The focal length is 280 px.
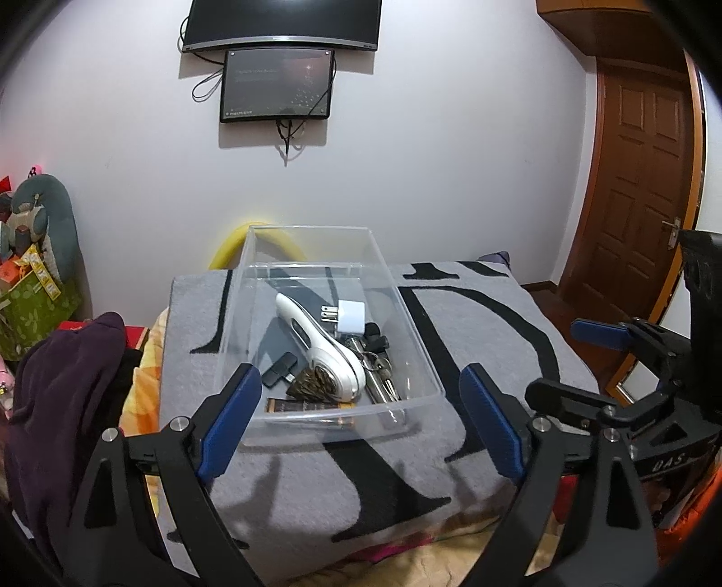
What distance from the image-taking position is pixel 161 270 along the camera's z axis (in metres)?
1.000

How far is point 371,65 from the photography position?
85.0 centimetres

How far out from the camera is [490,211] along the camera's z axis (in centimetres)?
141.9

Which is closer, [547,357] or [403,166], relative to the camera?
[547,357]

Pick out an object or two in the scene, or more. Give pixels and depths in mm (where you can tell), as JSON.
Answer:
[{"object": "dark purple cloth", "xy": [63, 379]}, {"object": "white plug adapter", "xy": [351, 316], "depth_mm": 294}, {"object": "clear plastic box", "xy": [409, 334]}, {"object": "dark battery", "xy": [307, 407]}, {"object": "wooden door", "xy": [641, 190]}]

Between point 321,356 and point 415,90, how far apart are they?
1.204 meters

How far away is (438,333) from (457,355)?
0.131 feet

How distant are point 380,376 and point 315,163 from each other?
0.984 metres

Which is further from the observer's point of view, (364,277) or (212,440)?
(364,277)

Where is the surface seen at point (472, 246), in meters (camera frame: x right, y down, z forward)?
(0.649, -0.262, 1.508)

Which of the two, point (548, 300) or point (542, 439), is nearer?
point (542, 439)

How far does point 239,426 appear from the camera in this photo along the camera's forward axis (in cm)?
8.5

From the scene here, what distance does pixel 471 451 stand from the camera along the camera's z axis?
211mm

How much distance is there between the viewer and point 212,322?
11.53 inches

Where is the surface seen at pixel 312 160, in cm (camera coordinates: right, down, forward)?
(-19.5, -52.3, 100.9)

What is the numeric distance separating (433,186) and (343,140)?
1.616ft

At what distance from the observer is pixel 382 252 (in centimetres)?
133.6

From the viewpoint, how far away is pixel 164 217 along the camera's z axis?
2.951ft
